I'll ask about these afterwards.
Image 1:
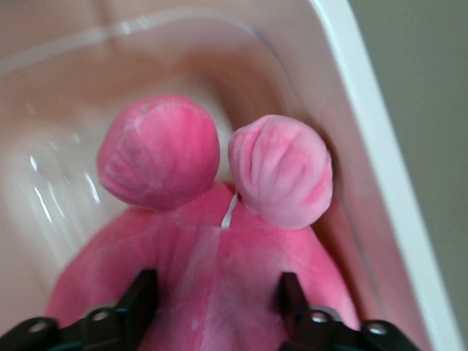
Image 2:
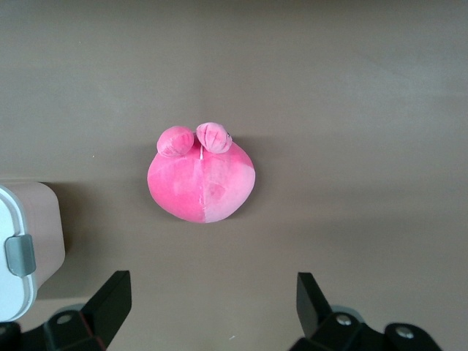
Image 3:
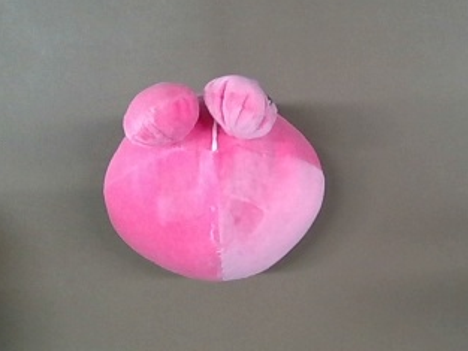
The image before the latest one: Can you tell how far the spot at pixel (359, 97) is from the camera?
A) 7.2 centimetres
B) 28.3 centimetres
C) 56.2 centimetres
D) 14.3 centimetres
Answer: C)
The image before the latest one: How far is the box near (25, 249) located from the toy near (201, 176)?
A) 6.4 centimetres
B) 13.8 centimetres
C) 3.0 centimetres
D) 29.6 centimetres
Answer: D)
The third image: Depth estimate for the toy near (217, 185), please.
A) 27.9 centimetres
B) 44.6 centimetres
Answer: B)
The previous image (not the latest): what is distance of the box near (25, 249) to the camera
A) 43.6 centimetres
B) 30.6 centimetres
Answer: A)
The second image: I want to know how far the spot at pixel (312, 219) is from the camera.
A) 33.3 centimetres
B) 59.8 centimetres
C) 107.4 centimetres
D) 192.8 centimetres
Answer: B)
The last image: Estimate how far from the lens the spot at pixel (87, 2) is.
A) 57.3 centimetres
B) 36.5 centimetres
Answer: A)
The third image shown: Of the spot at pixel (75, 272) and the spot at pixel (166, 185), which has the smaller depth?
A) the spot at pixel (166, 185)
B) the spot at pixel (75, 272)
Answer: A)
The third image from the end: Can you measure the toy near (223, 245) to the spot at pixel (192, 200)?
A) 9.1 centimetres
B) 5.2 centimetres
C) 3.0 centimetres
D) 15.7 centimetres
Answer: C)
